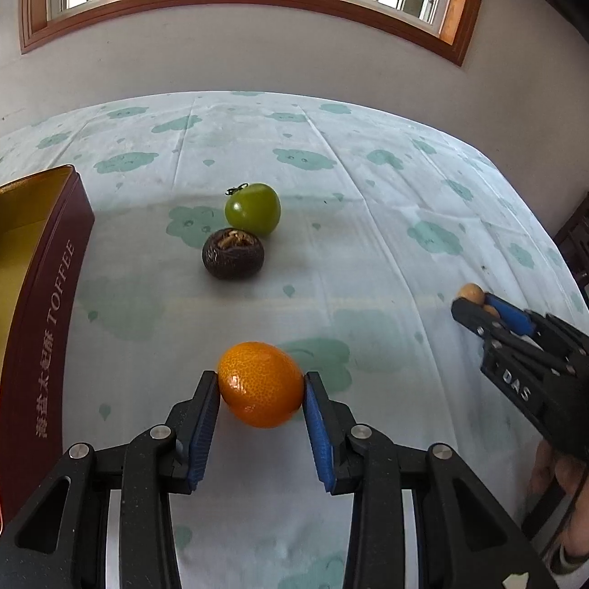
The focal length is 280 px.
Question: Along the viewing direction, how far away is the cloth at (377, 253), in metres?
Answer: Looks like 0.193 metres.

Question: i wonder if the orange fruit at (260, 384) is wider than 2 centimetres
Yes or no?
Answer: yes

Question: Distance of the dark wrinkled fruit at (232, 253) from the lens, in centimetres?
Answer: Around 15.3 centimetres.

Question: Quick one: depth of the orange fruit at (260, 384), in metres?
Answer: The orange fruit at (260, 384) sits about 0.105 metres away.

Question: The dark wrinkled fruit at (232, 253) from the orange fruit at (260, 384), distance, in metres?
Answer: Somewhere around 0.078 metres.

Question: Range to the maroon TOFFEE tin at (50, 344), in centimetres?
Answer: Maybe 11.5 centimetres.

